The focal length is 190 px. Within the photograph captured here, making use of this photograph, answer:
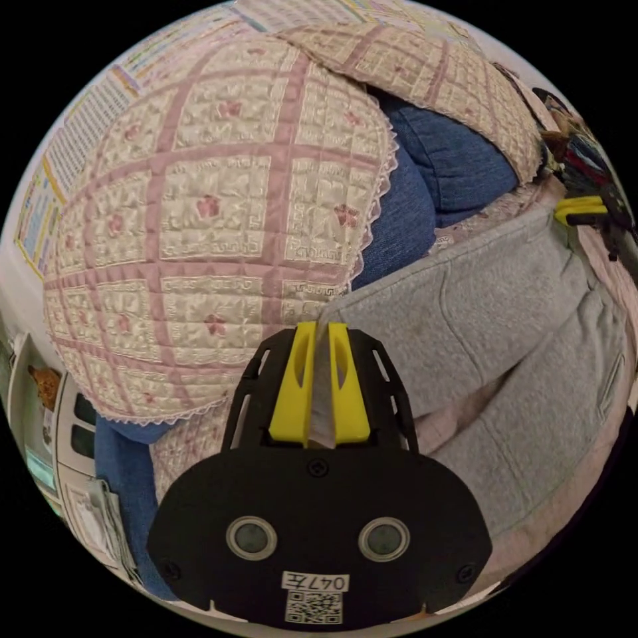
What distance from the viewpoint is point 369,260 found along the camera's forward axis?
369 mm

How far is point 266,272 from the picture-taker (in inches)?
12.08

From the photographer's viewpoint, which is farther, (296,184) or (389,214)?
(389,214)

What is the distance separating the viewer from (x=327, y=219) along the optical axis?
0.296 meters

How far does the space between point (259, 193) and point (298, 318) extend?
0.237 metres

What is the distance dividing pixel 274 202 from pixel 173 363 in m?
0.387

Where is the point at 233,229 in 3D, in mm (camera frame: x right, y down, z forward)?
(-143, -157, 265)

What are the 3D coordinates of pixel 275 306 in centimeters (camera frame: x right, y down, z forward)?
(-8.4, -3.6, 34.2)

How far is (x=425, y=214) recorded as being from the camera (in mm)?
377

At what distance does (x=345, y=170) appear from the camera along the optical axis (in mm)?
269

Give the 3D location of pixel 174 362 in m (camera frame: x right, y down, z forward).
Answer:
(-0.323, 0.082, 0.334)

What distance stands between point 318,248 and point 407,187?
0.267 metres

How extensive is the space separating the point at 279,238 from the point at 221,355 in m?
0.262

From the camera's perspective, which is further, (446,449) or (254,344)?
(254,344)

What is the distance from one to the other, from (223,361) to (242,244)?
0.800 ft

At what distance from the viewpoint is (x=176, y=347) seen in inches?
12.64

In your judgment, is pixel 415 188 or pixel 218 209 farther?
pixel 415 188

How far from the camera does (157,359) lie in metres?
0.319

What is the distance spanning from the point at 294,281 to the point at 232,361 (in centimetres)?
21.8

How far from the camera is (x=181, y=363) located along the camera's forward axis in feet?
1.116

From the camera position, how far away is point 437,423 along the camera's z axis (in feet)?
0.876
